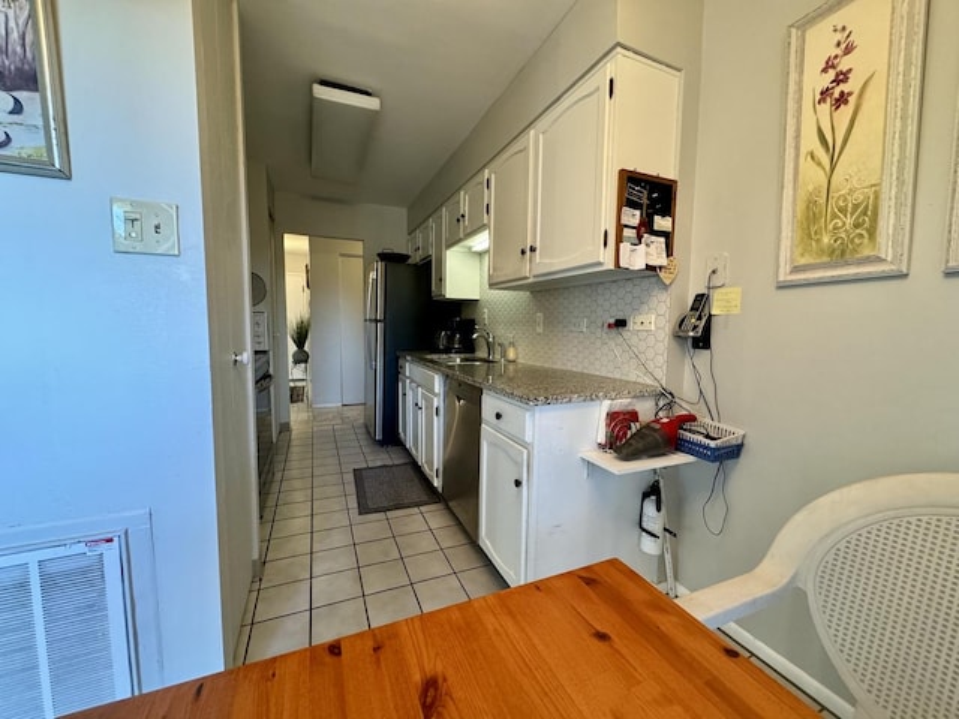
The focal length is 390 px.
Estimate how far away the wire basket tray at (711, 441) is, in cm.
147.5
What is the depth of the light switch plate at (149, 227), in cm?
99.5
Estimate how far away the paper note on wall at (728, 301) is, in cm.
151.9
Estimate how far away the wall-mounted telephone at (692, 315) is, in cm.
158.9
